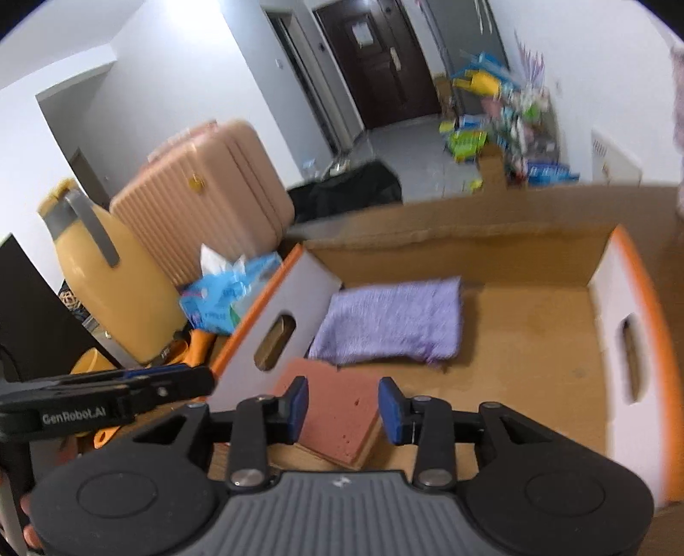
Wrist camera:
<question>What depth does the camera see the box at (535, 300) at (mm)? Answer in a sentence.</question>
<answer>From where the picture was taken, the box at (535, 300) is about 257 millimeters away.</answer>
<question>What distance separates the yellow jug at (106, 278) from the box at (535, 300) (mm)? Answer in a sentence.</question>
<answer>A straight line from the yellow jug at (106, 278) to the box at (535, 300) would be 522 millimeters long.</answer>
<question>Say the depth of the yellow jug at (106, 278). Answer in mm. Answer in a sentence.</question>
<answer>The range from the camera to the yellow jug at (106, 278) is 361 millimeters.</answer>
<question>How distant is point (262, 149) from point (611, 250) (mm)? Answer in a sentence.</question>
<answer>The straight-line distance between point (611, 250) and point (262, 149) is 490 millimeters.</answer>
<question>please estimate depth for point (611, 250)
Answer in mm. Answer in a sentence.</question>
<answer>In this image, the depth of point (611, 250) is roughly 201 millimeters.</answer>
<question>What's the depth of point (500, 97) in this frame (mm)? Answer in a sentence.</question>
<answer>Point (500, 97) has a depth from the camera of 1622 millimeters.</answer>
